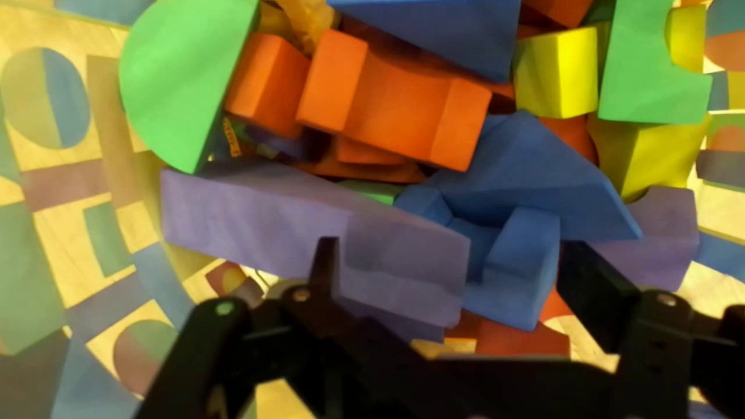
From where this photo was taken, how far away is the yellow block at [556, 73]?
A. 9.3 cm
B. 18.6 cm
B.

What's the distance between the green half-round block at [180, 75] and the notched blue block at [517, 250]?
A. 15.0 cm
B. 25.9 cm
C. 44.7 cm
A.

For a two-finger grasp, how wide is the yellow block at [556, 73]?
A. 15.6 cm
B. 7.8 cm
C. 2.0 cm
D. 3.9 cm
D.

What's the as-the-crow-flies distance from the yellow block at [556, 73] to the orange notched block at [396, 107]?
A. 7.2 cm
B. 12.2 cm
A.

